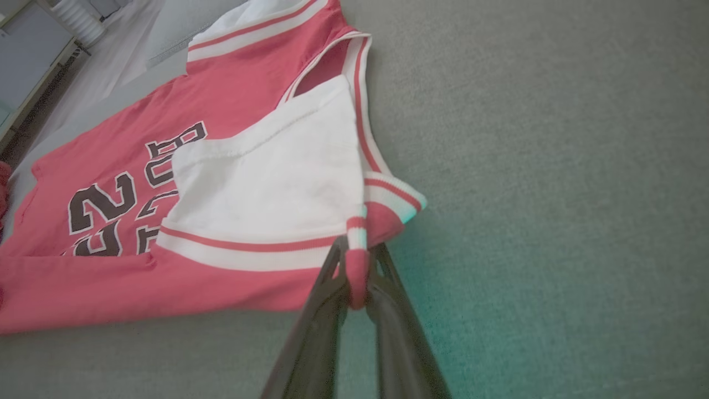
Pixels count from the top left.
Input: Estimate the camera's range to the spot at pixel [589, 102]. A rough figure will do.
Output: Estimated at 136 mm.
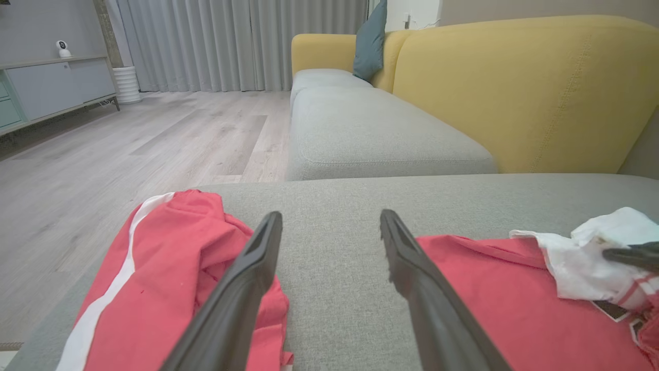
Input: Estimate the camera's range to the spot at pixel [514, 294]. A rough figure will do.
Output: Estimated at 229 mm.
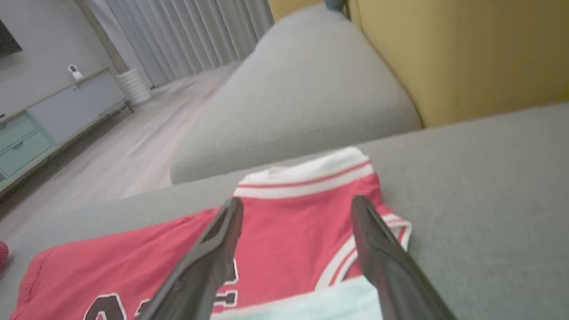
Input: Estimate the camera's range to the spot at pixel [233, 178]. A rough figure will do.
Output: Estimated at 387 mm.
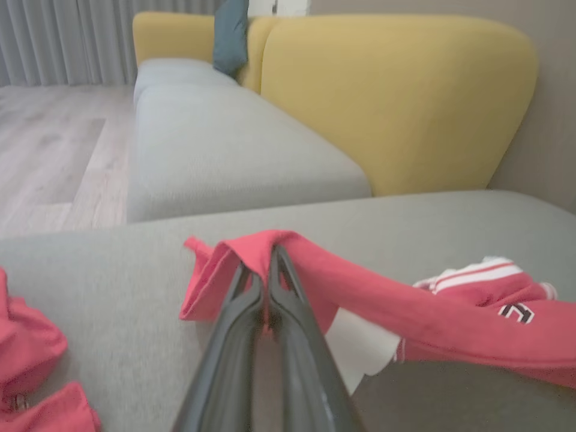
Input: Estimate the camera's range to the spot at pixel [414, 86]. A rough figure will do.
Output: Estimated at 659 mm.
